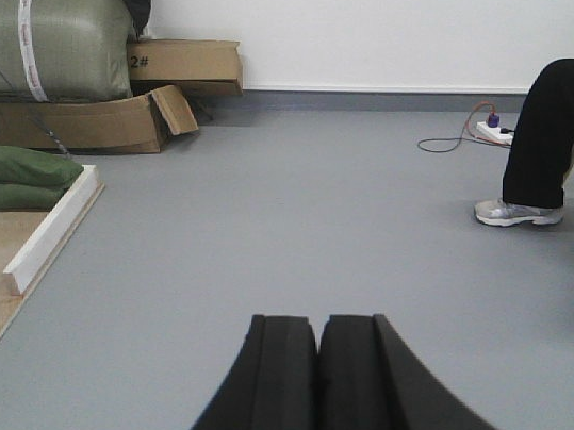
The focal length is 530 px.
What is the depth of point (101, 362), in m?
1.29
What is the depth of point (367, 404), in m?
0.10
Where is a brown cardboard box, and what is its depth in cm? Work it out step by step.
Location: (206, 68)
Edge pixels: (185, 39), (185, 93)
Size in the image = 93 - 39 = 54 px
Actual size ≈ 24.6 cm
Distance = focal length × actual size / size in the image = 530 × 24.6 / 54 = 241.4 cm
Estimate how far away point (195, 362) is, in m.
1.30
